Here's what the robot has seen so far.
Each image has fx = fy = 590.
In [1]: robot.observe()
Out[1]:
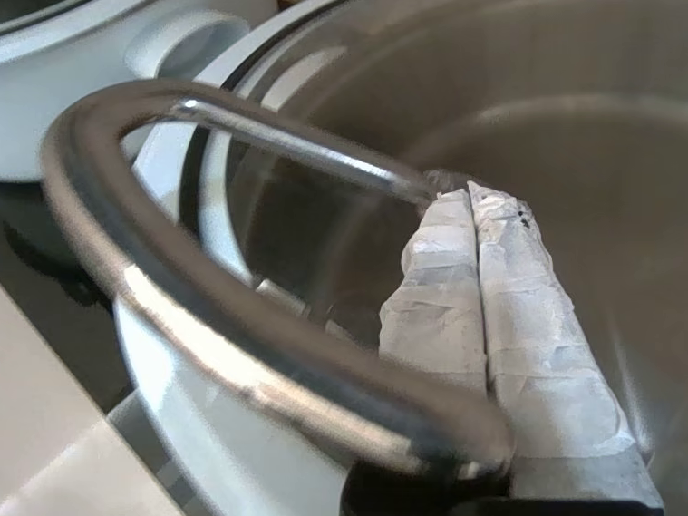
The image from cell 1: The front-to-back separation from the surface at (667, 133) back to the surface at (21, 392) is 8.0 cm.
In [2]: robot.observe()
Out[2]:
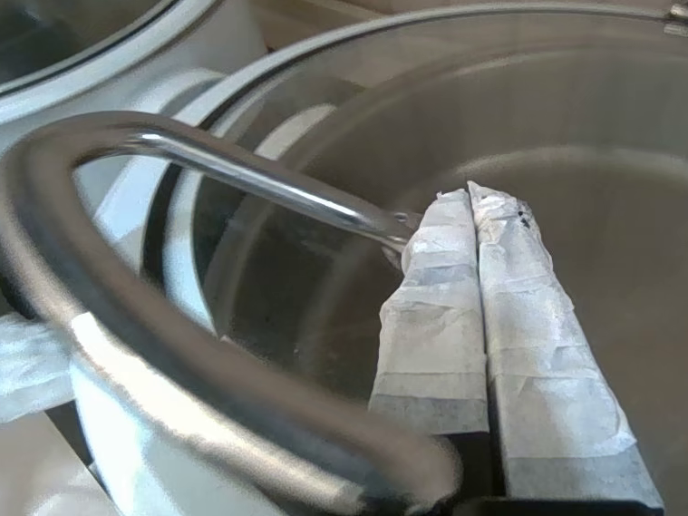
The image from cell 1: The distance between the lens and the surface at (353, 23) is 27.6 cm.
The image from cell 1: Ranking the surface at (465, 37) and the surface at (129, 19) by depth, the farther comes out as the surface at (129, 19).
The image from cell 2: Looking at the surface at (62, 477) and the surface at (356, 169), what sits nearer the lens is the surface at (356, 169).
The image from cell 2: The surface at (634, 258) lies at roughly 29.1 cm from the camera.
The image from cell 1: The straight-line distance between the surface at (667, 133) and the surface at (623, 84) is 3.7 cm.
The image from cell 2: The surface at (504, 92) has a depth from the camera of 32.7 cm.
